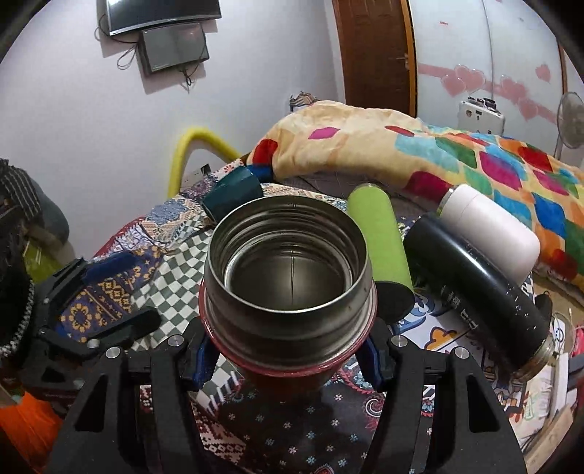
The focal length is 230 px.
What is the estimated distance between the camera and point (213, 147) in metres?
1.315

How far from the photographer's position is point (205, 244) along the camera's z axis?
1.053 feet

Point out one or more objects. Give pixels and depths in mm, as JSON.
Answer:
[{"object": "black flask", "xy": [475, 288], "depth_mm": 140}, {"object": "blanket", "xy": [365, 146], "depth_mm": 492}]

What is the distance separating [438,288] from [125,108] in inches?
52.65

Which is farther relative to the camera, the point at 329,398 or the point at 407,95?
the point at 407,95

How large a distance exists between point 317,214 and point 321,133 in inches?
23.53

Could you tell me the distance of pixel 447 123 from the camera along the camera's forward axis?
1349 mm

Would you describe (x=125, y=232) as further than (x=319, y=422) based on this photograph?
Yes

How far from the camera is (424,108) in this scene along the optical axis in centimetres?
141.1

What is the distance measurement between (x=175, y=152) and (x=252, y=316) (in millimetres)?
1340

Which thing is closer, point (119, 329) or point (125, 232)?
point (119, 329)

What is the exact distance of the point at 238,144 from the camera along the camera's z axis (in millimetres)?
1475

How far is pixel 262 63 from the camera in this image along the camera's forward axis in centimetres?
131.9

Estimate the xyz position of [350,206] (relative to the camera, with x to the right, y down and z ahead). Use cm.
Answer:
(7.7, -4.2, 25.9)

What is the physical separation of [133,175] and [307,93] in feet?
5.180

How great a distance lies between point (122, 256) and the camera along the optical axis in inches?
6.55

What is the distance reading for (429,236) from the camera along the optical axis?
0.618 feet

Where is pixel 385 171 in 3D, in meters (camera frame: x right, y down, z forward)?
(0.225, -0.160, 0.459)
